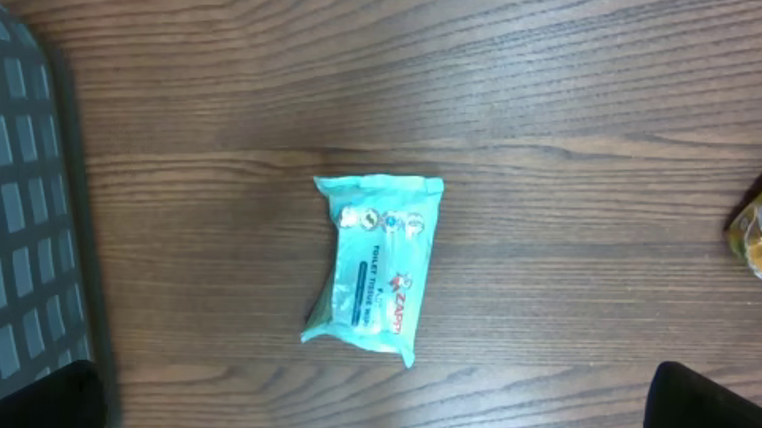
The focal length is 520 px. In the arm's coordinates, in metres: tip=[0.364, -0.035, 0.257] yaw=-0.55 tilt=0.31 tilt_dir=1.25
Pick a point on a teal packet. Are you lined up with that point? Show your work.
Teal packet: pixel (384, 206)
Going straight down, the gripper lands at: (393, 200)
Offset right in the image ~ -0.007 m
Offset up in the image ~ -0.004 m
Image right, in the arm's axes = (cos(yaw), sin(yaw)) = (cos(-0.55), sin(-0.55)) = (0.853, -0.523)
Image up, in the arm's axes = (-sin(yaw), cos(yaw)) = (0.523, 0.853)
Move = offset right * image right + offset up * image up = -0.007 * (0.853, -0.523) + (-0.004) * (0.523, 0.853) = (-0.008, 0.000) m
New position = tip + move = (0.364, -0.035) + (-0.008, 0.000) = (0.356, -0.035) m
Length of the move = sqrt((-0.008)**2 + 0.000**2) = 0.008 m
Lined up (within 0.02 m)? 0.008 < 0.02, so yes
